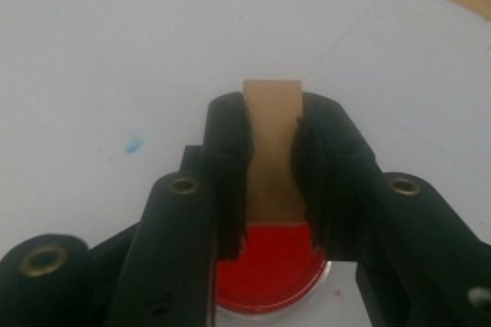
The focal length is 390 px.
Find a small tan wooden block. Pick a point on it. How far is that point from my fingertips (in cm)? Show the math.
Where the fingertips would meet: at (269, 145), depth ≈ 11.2 cm
Small tan wooden block: at (273, 95), depth ≈ 10.3 cm
Forward = object depth − fingertip depth = 10.3 − 11.2 = -0.9 cm
Right of the fingertips ≈ 0.0 cm
Down from the fingertips ≈ -1.4 cm
Straight-line distance = √(forward² + right² + down²) = √((-0.9)² + 0.0² + (-1.4)²) = 1.7 cm
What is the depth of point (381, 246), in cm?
6.6
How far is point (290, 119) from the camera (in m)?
0.101
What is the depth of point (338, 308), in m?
0.180
